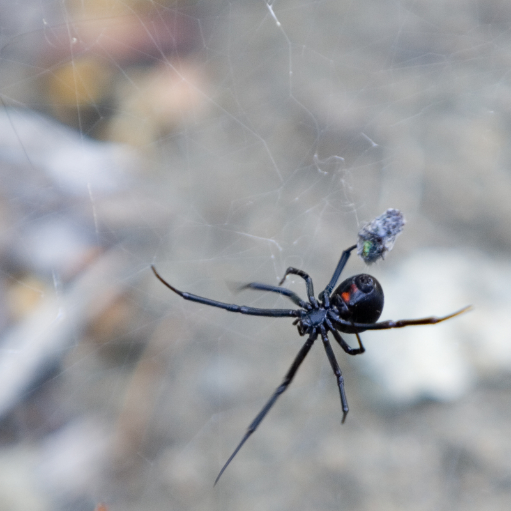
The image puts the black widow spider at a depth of seventy-eight millimetres.
